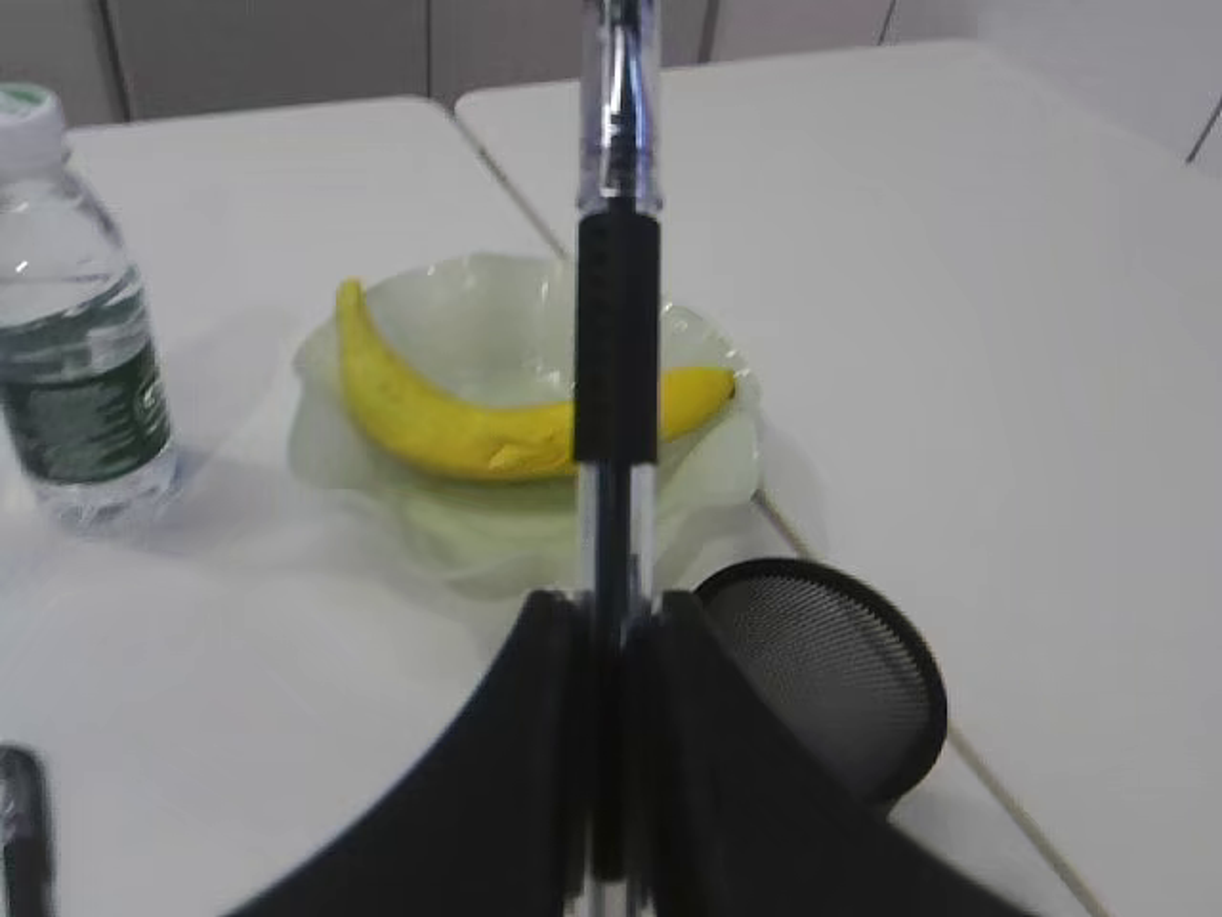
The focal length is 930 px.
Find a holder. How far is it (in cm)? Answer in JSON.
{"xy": [831, 671], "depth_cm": 33.2}
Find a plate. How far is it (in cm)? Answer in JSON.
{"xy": [711, 478], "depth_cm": 43.7}
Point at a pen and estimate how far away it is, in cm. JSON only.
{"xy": [619, 285], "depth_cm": 10.9}
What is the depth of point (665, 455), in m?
0.468
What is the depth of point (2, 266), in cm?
34.0
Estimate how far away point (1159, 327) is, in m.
0.651
